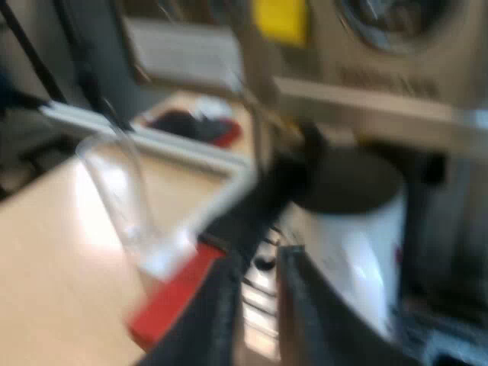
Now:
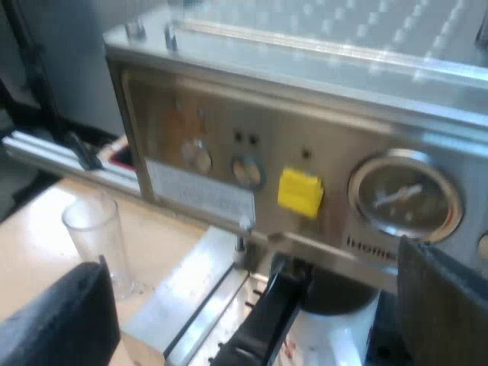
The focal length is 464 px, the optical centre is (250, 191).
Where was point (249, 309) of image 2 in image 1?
[270, 246]
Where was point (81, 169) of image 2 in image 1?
[112, 133]
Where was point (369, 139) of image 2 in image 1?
out of view
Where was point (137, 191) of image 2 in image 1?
[165, 149]
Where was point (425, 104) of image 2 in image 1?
out of view
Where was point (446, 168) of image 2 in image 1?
out of view
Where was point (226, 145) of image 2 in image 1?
out of view
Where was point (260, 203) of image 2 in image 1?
[246, 47]
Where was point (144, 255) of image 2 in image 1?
[170, 209]
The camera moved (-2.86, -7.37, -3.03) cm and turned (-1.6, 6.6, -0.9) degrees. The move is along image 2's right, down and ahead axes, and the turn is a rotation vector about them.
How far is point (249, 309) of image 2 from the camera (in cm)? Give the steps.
Same point in image 1: (270, 246)
Lens distortion: small
Without the rotation = (270, 246) rotated by (1.6, -6.6, 0.9) degrees = (216, 233)
Parallax in y = 233 - 309 = -76 px
Pixels from centre = 233 - 191 = 42 px
Depth = (focal length × move down - pixels from centre × move ahead) / parallax = (464 × (-7.37) - 42 × (-3.03)) / (-76) = (-3419.68 - (-127.26)) / (-76) = -3292.42 / (-76) = 43.3 cm
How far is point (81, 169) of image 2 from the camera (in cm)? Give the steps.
Same point in image 1: (112, 133)
Lens distortion: small
Without the rotation = (112, 133) rotated by (1.6, -6.6, 0.9) degrees = (52, 114)
Parallax in y = 114 - 169 = -55 px
Pixels from centre = 114 - 191 = -77 px
Depth = (focal length × move down - pixels from centre × move ahead) / parallax = (464 × (-7.37) - (-77) × (-3.03)) / (-55) = (-3419.68 - 233.31) / (-55) = -3652.99 / (-55) = 66.4 cm
